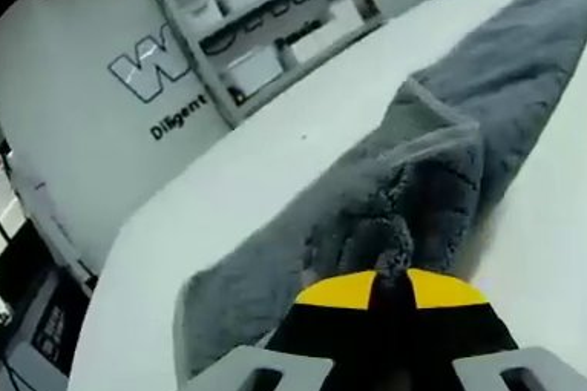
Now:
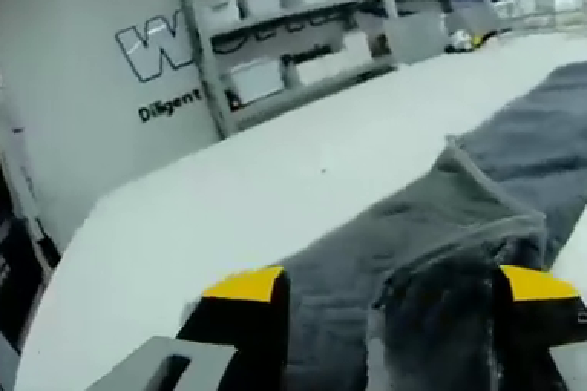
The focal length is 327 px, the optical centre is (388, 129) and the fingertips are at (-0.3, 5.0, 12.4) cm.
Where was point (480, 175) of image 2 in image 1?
[434, 102]
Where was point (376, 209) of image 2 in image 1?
[344, 158]
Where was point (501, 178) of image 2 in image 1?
[458, 101]
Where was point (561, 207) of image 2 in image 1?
[519, 118]
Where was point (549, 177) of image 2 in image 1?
[504, 89]
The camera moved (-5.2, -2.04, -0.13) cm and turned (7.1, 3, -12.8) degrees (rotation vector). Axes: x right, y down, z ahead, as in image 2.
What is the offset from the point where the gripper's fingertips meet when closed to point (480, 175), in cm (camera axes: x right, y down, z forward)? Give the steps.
In image 1: (434, 102)
Lens distortion: small
Corrected for the turn = (434, 102) rotated by (-7.1, -3, 12.8) degrees = (417, 151)
Parallax in x = 417 - 480 = -63 px
Pixels from centre = 417 - 388 = 29 px
Depth = (focal length * move right - pixels from centre * move ahead) / parallax = (327 * (-5.2) - 29 * (-0.13)) / (-63) = (-1700.4 - (-3.77)) / (-63) = -1696.63 / (-63) = 26.9 cm
Right of the camera ≈ 7.9 cm
Down from the camera ≈ 4.0 cm
From the fingertips = (right, down, depth) - fingertips = (7.9, 4.0, 26.9) - (-0.3, 5.0, 12.4) = (8.2, -1.0, 14.5) cm
Between the fingers? no
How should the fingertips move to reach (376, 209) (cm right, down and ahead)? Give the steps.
In image 1: (344, 158)
Lens distortion: small
Corrected for the turn = (344, 158) rotated by (-7.1, -3, 12.8) degrees = (316, 187)
Parallax in x = 316 - 376 = -60 px
Pixels from centre = 316 - 388 = -72 px
Depth = (focal length * move right - pixels from centre * move ahead) / parallax = (327 * (-5.2) - (-72) * (-0.13)) / (-60) = (-1700.4 - 9.36) / (-60) = -1709.76 / (-60) = 28.5 cm
Right of the camera = (x - centre x) * depth / focal length = (376 - 388) * 28.5 / 327 = -1.0 cm
Down from the camera = (y - centre y) * depth / focal length = (209 - 129) * 28.5 / 327 = 7.0 cm
From the fingertips = (right, down, depth) - fingertips = (-1.0, 7.0, 28.5) - (-0.3, 5.0, 12.4) = (-0.7, 2.0, 16.1) cm
Between the fingers? no
